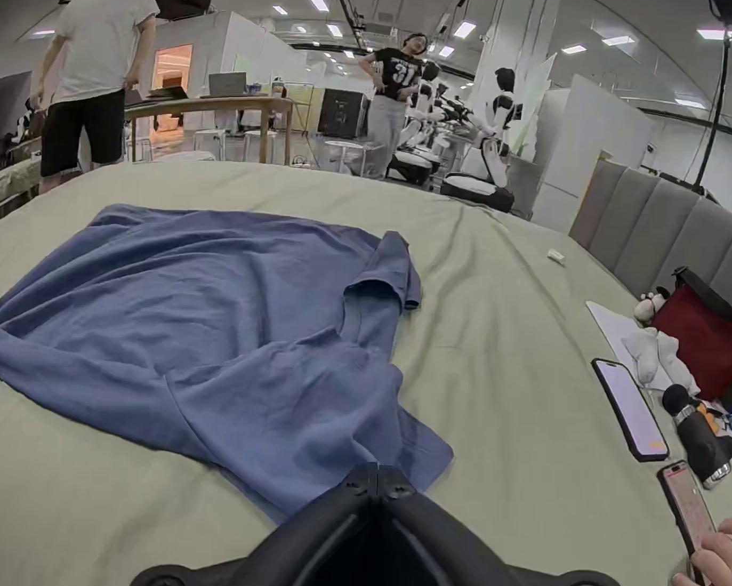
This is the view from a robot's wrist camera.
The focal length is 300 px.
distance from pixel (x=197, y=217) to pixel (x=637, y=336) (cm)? 76.9 cm.
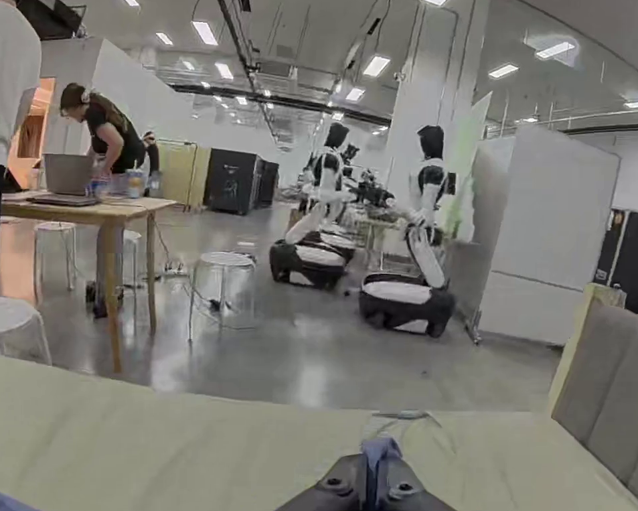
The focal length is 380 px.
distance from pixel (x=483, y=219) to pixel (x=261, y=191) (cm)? 561.2 cm.
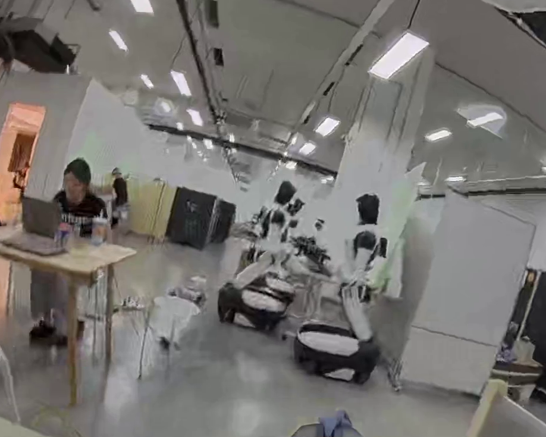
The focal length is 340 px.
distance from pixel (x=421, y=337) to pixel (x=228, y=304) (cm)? 190.3 cm.
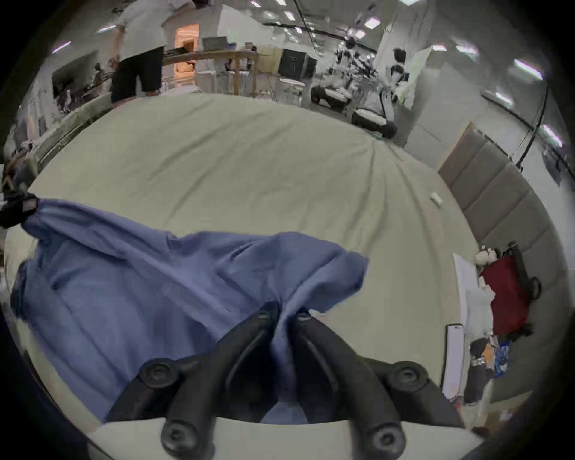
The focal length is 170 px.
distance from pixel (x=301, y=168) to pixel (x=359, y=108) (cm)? 270.0 cm.
